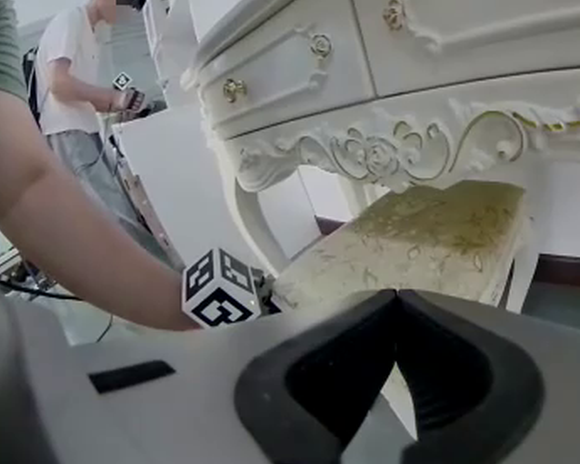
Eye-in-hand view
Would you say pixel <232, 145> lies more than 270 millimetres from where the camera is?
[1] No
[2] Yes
2
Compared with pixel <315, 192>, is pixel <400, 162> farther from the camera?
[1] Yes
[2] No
2
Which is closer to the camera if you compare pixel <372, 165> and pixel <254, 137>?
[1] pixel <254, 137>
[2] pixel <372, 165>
2
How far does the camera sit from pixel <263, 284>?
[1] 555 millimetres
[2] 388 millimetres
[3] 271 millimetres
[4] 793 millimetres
2
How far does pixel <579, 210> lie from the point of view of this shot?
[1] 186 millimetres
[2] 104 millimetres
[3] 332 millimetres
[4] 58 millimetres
3
